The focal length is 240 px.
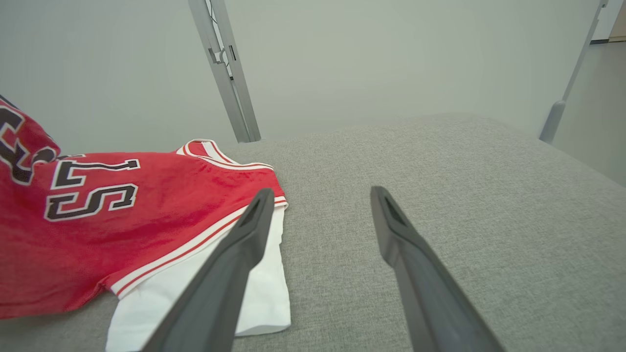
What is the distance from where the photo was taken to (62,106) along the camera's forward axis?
649 mm

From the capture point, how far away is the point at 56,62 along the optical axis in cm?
58.6

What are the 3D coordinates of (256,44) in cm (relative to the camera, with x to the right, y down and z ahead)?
(-14.4, -33.3, 60.7)

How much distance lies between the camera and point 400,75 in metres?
0.669

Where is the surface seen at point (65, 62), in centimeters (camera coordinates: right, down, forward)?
(-64.2, -29.5, 58.9)

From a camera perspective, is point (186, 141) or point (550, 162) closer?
point (550, 162)

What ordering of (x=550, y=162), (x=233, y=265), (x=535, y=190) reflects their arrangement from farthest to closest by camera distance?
(x=550, y=162)
(x=535, y=190)
(x=233, y=265)

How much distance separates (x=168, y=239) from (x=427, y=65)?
72.5 centimetres

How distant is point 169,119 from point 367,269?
720 mm

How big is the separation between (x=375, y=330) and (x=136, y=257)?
0.215 metres

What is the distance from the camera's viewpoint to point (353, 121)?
736 mm

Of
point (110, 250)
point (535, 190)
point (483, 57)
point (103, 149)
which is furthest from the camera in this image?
point (103, 149)

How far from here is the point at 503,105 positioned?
0.737 m

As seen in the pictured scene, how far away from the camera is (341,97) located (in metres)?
0.693

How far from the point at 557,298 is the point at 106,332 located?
340 millimetres

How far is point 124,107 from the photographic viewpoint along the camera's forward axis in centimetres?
66.6

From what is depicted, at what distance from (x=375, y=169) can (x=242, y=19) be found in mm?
520

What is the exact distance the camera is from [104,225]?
0.213 m

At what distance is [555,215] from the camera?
0.225 metres

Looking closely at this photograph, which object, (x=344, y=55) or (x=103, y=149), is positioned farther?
(x=103, y=149)

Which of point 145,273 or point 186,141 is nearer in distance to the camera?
point 145,273

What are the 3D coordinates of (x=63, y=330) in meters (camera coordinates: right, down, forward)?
(-0.204, 0.127, 0.183)
